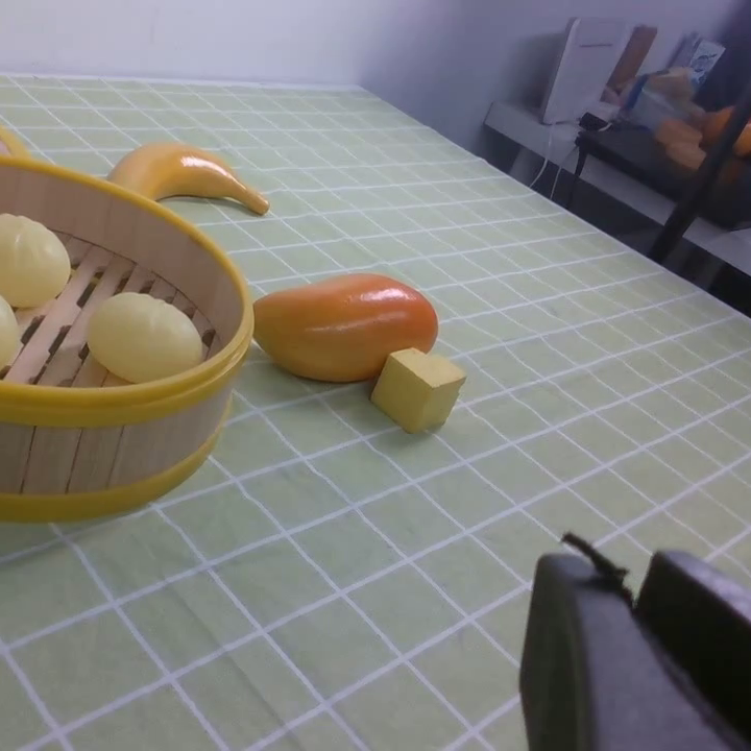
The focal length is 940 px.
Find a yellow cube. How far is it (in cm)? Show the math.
Position in the image: (421, 379)
Opposite edges: (379, 375), (453, 406)
Span in the image = sqrt((453 - 379)^2 + (406 - 375)^2) = 80 px
Actual span ≈ 4.7 cm
Distance = focal length * actual span / span in the image = 940 * 4.7 / 80 = 55.2 cm
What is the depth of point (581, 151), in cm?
136.8
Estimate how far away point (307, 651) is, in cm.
38.1
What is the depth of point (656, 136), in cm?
147.4
